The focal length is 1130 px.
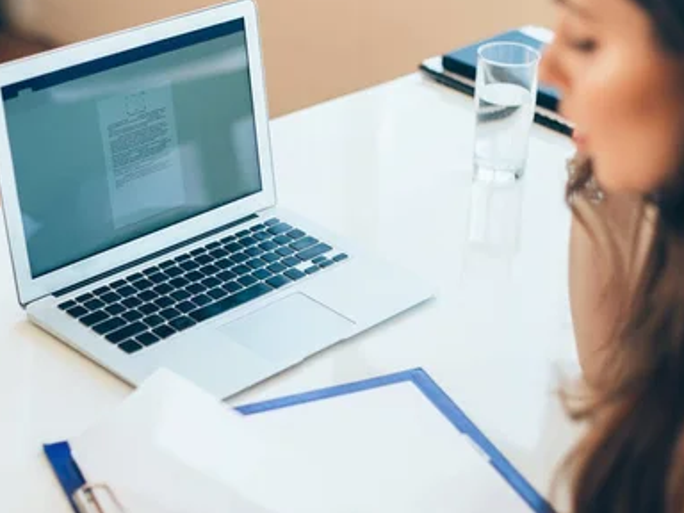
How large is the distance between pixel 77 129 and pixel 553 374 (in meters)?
0.49

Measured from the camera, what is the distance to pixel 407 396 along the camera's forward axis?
970mm

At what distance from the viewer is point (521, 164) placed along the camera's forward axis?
1345 millimetres

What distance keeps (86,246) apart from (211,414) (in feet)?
1.00

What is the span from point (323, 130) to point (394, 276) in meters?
0.39

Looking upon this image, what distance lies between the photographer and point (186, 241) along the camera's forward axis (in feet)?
3.79

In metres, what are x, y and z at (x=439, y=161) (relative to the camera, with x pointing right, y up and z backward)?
(0.12, 0.12, -1.41)

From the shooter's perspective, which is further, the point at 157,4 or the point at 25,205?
the point at 157,4

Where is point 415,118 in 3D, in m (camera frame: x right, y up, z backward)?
(0.10, 0.18, -1.52)

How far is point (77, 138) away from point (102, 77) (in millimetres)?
61

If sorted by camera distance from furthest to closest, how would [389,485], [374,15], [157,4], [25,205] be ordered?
[157,4] → [374,15] → [25,205] → [389,485]

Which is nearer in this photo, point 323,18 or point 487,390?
point 487,390

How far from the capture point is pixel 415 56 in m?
2.36

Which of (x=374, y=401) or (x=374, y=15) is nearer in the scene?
(x=374, y=401)

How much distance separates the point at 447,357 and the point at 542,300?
15 cm

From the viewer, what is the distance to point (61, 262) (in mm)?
1064

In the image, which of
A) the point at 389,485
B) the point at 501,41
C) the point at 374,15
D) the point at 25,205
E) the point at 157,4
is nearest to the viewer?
the point at 389,485

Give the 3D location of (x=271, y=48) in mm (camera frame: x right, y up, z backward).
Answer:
(-169, 497, -2720)

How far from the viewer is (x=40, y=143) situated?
1023 mm

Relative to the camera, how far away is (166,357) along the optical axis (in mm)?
995

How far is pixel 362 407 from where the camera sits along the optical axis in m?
0.95

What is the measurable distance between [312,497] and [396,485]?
71 millimetres

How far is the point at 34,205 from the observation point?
103 centimetres
